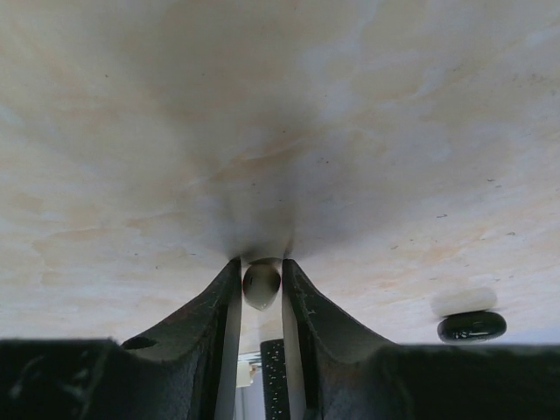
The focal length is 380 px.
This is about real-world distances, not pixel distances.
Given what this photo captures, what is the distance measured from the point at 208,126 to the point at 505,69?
0.055 meters

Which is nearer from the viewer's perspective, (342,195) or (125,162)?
(125,162)

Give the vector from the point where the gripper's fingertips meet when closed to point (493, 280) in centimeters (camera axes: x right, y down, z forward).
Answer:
(13.3, 2.0, 7.5)

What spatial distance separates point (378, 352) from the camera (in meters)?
0.034

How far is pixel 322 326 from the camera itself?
0.080m

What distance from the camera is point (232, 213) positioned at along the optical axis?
0.354ft

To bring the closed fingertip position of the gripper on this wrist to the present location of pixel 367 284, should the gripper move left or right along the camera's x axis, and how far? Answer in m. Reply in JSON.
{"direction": "right", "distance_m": 0.054}

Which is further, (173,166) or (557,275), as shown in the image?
(557,275)

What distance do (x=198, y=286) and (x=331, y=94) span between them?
0.127 meters

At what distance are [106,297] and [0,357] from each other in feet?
0.505

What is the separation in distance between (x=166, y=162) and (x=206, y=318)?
36mm

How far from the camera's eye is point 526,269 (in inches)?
8.30

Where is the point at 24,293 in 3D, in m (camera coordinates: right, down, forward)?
(-0.107, 0.035, 0.154)

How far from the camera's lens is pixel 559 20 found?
6.0 centimetres

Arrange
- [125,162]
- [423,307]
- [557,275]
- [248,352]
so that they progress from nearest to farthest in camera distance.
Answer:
1. [125,162]
2. [557,275]
3. [423,307]
4. [248,352]

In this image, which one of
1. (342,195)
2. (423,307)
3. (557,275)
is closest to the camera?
(342,195)

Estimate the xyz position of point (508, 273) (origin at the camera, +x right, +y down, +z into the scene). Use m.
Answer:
(0.128, 0.035, 0.212)

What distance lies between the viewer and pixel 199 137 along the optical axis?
0.249 ft

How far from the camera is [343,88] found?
0.068 metres

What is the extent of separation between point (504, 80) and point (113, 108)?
0.072 m

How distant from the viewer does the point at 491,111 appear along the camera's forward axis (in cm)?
7.8

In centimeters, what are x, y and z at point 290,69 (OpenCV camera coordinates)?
(0.2, -2.3, 6.3)

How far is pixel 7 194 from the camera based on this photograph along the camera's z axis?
0.087 metres

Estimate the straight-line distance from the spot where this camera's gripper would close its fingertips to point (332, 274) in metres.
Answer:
0.042

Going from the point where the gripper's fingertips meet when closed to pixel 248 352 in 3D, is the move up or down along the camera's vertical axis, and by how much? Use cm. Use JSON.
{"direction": "down", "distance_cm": 14.1}

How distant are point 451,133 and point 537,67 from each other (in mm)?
20

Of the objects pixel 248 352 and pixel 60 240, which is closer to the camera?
pixel 60 240
